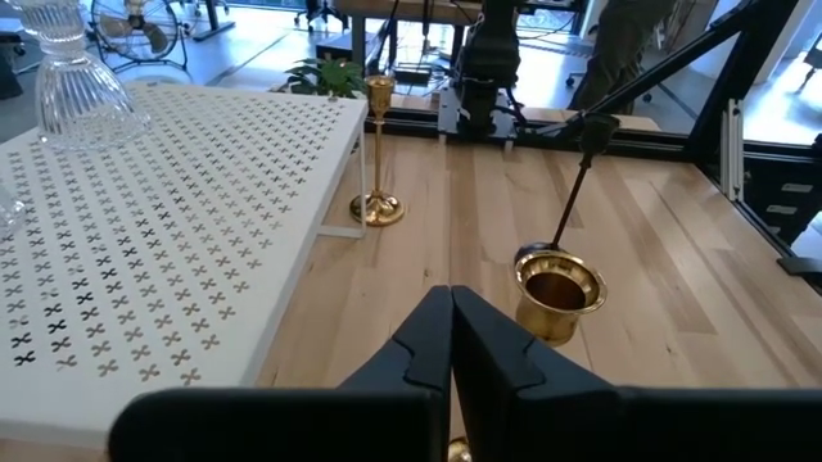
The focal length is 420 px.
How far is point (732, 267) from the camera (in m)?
0.478
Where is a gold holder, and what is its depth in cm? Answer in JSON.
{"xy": [383, 205], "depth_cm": 51.1}
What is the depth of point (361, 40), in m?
1.847
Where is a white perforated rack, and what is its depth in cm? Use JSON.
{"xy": [152, 261], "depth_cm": 20.6}
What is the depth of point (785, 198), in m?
0.699
